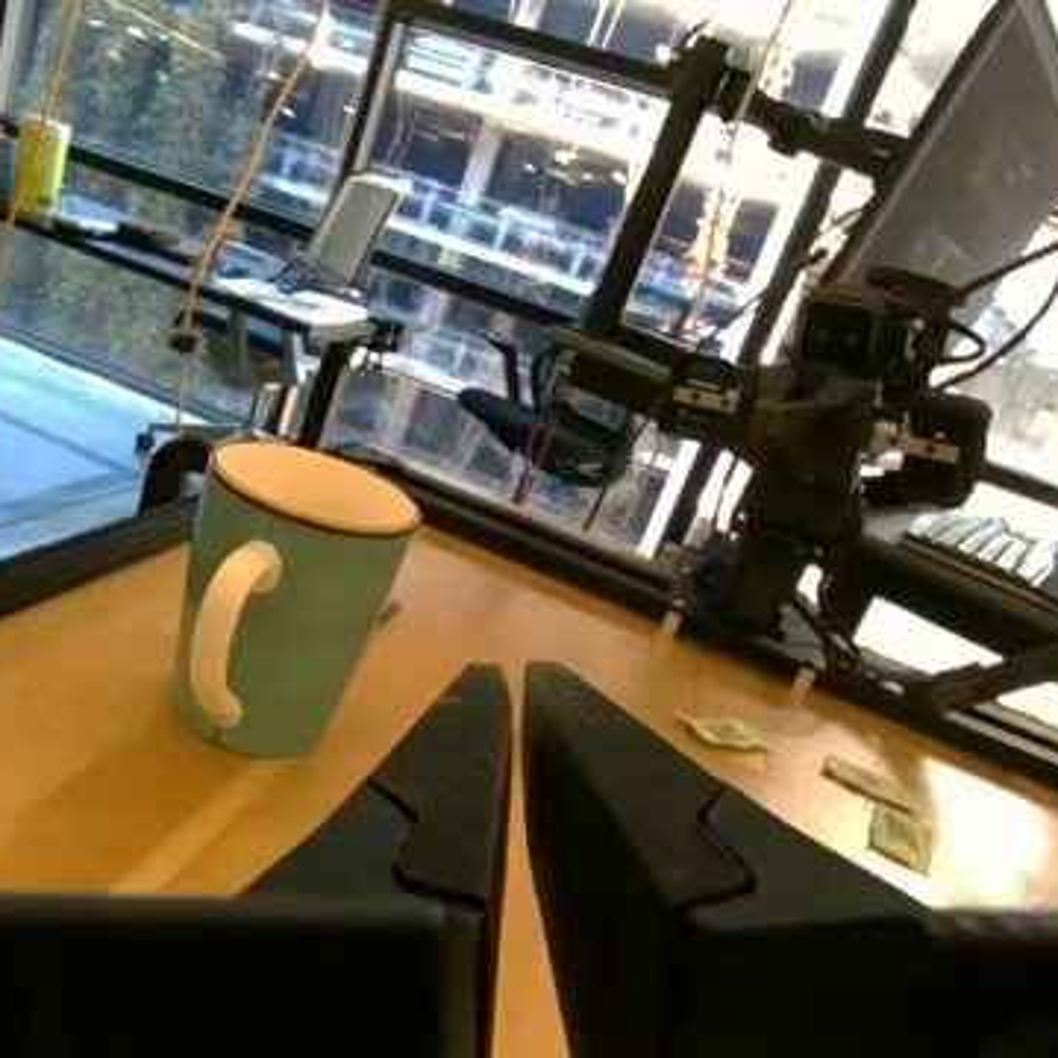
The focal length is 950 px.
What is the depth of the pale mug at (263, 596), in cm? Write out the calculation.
Actual size ≈ 8.3 cm
Edges: (188, 568), (369, 636)
Apparent size = √((369 - 188)² + (636 - 568)²) = 193 px
Distance from the camera = focal length · actual size / apparent size = 950 · 8.3 / 193 = 40.9 cm
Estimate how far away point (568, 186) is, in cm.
322.7
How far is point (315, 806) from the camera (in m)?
0.402
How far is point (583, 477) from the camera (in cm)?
281.1
